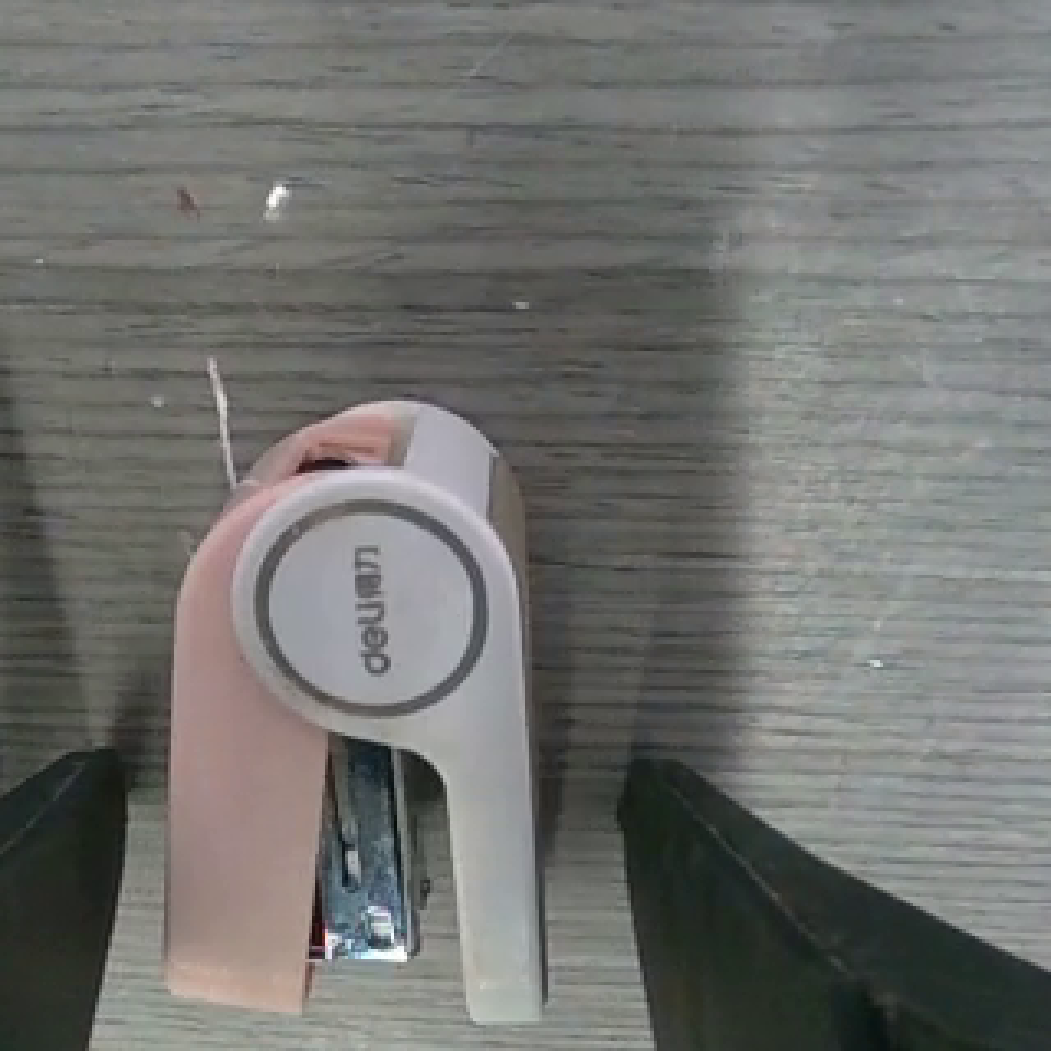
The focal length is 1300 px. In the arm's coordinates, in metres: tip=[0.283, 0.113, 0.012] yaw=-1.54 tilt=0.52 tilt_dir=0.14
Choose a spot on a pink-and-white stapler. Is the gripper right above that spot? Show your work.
Pink-and-white stapler: pixel (362, 704)
Where the gripper would land: (370, 786)
Gap right in the image: about 0.002 m
Gap up in the image: about 0.021 m
Image right, in the arm's axes = (cos(yaw), sin(yaw)) = (cos(-1.54), sin(-1.54)) = (0.031, -1.000)
Image up, in the arm's axes = (-sin(yaw), cos(yaw)) = (1.000, 0.031)
Move = gap right * image right + gap up * image up = 0.002 * (0.031, -1.000) + 0.021 * (1.000, 0.031) = (0.021, -0.001) m
New position = tip + move = (0.283, 0.113) + (0.021, -0.001) = (0.304, 0.112) m
Distance to move = sqrt(0.021^2 + (-0.001)^2) = 0.021 m
Lined up (within 0.02 m)? 0.021 >= 0.02, so no
